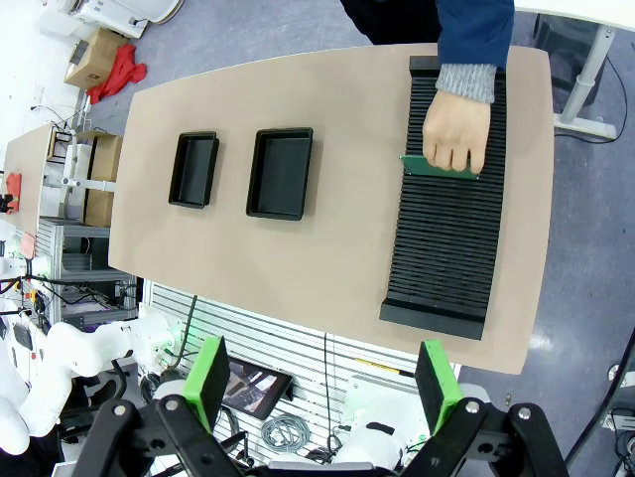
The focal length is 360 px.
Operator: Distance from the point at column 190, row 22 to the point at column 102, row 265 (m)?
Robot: around 1.908 m
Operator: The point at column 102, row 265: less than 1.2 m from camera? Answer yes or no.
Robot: no
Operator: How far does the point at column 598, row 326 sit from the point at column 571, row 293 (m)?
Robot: around 0.208 m
